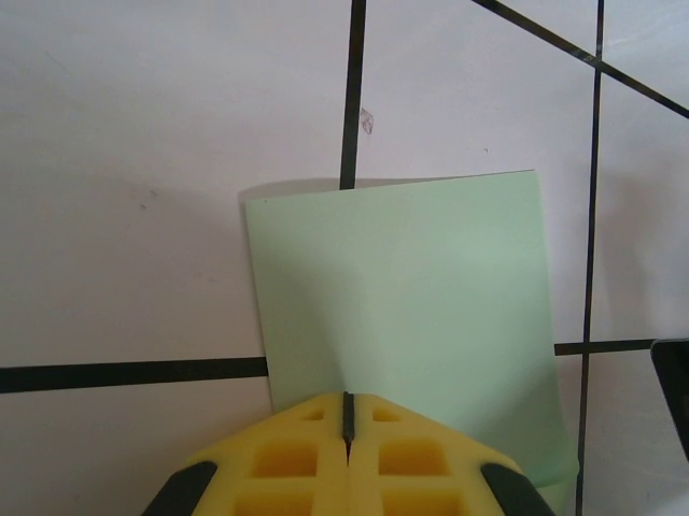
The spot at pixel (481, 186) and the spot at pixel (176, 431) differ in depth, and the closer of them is the spot at pixel (176, 431).
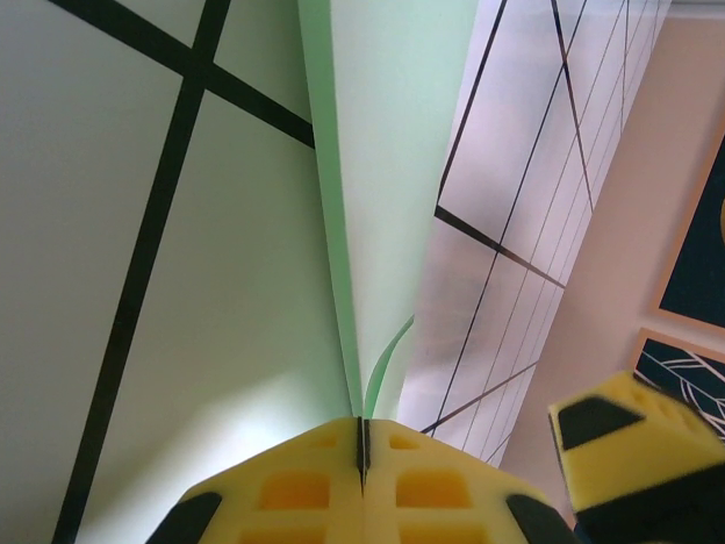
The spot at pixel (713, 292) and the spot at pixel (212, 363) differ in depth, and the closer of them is the spot at pixel (212, 363).
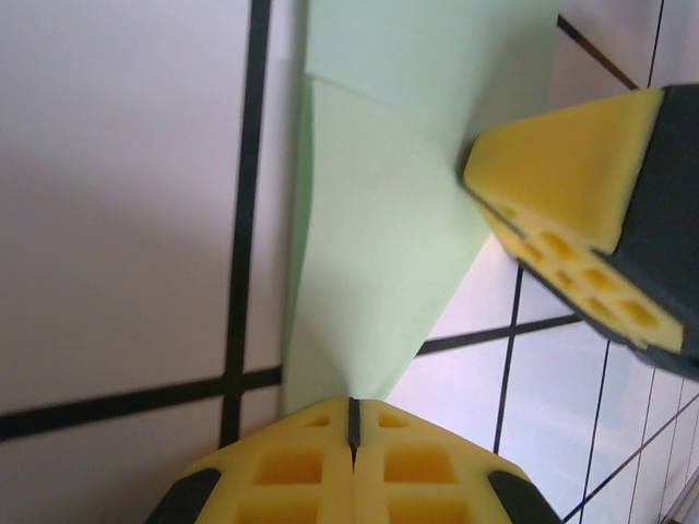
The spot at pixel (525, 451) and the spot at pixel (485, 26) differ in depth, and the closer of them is the spot at pixel (485, 26).
